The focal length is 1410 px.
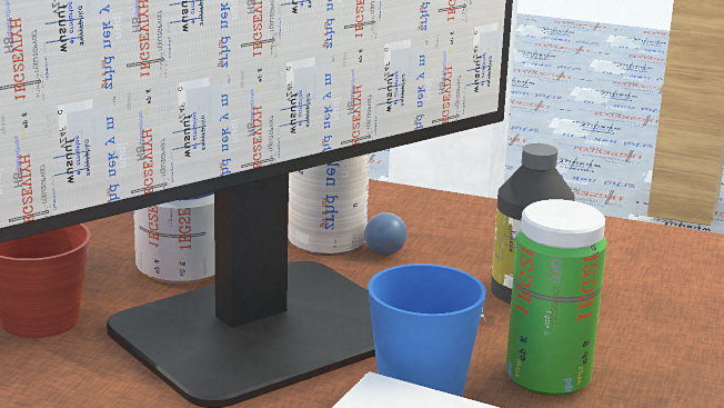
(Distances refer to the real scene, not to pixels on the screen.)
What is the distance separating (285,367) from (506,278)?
0.235 meters

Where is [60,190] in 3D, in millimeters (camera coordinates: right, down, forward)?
(-213, -9, 991)

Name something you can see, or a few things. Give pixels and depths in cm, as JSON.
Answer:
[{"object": "can", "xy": [329, 207], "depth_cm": 128.1}, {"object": "cup", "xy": [425, 337], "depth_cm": 100.2}]

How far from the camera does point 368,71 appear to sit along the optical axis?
113.2 centimetres

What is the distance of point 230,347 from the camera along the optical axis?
111.4 cm

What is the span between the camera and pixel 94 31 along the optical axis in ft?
3.173

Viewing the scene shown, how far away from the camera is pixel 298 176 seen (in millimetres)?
1283

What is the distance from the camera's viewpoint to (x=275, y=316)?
1.167 metres

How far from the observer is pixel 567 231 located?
102.6 centimetres

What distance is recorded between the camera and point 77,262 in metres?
1.124

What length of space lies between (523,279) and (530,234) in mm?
37

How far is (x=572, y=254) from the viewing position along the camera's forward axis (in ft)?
3.383

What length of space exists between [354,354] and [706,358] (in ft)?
0.943

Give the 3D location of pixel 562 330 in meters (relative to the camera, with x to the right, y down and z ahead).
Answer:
(0.150, 0.095, 1.053)
